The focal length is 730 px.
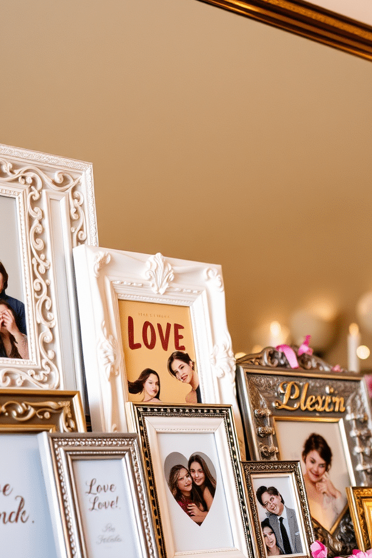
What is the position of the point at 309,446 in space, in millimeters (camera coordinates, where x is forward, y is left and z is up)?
(1217, -209, -283)

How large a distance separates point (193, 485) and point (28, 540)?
0.25 metres

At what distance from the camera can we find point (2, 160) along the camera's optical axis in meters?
1.04

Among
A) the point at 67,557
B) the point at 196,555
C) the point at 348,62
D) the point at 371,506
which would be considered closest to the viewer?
the point at 67,557

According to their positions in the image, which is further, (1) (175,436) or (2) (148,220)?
(2) (148,220)

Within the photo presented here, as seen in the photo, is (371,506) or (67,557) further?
(371,506)

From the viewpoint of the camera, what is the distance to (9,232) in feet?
3.35

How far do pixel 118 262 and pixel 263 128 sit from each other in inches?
22.9

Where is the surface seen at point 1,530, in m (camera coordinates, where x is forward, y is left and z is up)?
(0.80, 0.21, -0.28)

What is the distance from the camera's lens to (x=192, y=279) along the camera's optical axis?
116 centimetres

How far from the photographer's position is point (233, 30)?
1511 mm

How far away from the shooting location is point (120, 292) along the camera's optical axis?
1.07 m

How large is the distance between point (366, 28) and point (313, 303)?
0.69 m

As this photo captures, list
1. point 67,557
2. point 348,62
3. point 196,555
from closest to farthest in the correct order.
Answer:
point 67,557 → point 196,555 → point 348,62

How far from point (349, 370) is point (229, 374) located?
46 cm

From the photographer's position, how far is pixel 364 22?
1.77 meters

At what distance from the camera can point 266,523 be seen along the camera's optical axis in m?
1.03

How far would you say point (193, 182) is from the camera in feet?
4.56

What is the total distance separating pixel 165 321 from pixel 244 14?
76cm

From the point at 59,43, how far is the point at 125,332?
54 cm

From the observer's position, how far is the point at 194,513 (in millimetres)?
966

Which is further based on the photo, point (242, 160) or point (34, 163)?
point (242, 160)

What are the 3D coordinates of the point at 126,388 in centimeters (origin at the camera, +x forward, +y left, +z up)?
(101, 8, -15)
